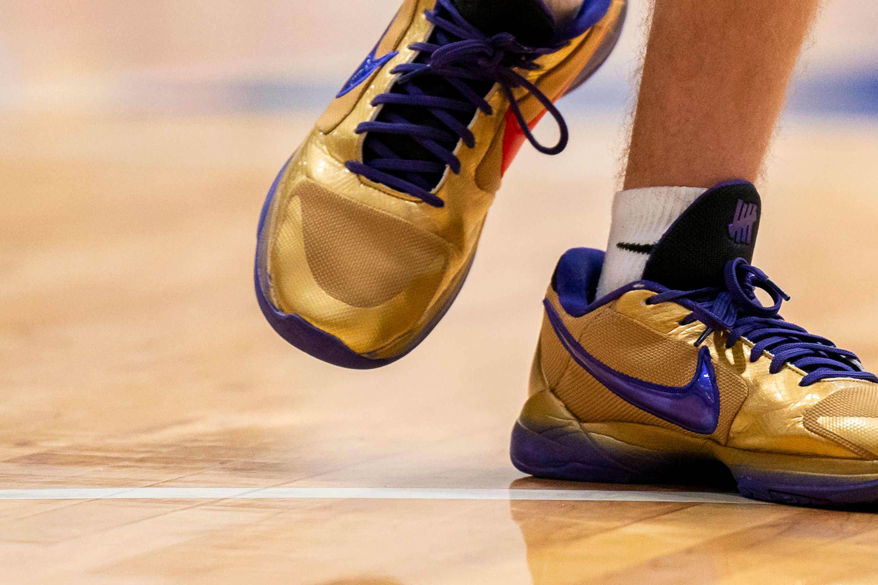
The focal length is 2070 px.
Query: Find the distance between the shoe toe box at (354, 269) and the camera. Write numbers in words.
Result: one hundred thirty centimetres
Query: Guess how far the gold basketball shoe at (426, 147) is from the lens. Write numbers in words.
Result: one hundred thirty-three centimetres
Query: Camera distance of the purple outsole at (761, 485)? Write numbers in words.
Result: one hundred nineteen centimetres
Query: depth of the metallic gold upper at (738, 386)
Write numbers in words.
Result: one hundred twenty-two centimetres
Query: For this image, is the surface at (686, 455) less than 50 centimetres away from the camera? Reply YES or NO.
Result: NO
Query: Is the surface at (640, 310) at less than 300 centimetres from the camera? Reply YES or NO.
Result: YES
